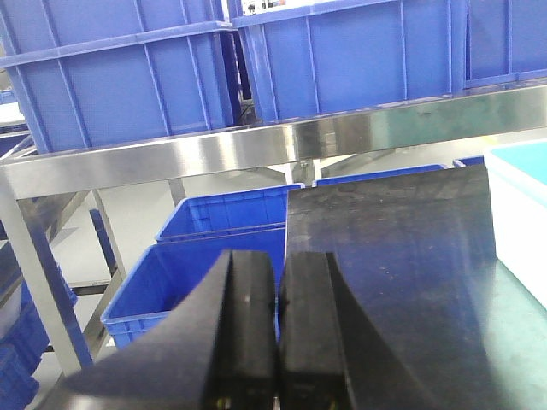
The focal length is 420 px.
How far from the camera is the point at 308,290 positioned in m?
0.097

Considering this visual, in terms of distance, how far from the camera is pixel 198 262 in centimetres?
113.7

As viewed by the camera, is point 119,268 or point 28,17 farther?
point 119,268

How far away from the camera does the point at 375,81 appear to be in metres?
0.647

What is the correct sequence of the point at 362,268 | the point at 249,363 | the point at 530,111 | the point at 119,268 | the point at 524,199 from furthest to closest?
the point at 119,268, the point at 530,111, the point at 362,268, the point at 524,199, the point at 249,363

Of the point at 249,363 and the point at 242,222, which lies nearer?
the point at 249,363

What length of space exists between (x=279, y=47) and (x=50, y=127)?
0.380 metres

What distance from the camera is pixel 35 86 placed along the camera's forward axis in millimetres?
650

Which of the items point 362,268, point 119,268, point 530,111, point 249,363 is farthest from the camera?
point 119,268

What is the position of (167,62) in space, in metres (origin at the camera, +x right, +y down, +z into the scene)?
(-0.146, -0.184, 0.631)

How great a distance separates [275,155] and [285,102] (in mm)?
94

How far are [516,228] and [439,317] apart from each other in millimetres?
92

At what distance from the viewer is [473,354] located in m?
0.291

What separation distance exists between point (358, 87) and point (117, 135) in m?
0.385

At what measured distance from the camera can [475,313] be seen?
32.9cm

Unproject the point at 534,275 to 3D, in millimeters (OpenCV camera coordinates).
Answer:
(204, 68, 322)

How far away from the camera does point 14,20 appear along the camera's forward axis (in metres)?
0.622

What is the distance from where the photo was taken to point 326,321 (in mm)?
87

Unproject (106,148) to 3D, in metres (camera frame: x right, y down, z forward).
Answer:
(-0.241, -0.057, 0.643)

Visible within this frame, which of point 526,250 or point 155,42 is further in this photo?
point 155,42

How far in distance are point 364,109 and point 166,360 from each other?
0.603m

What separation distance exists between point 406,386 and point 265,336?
0.030 m

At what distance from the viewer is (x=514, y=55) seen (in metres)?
0.731
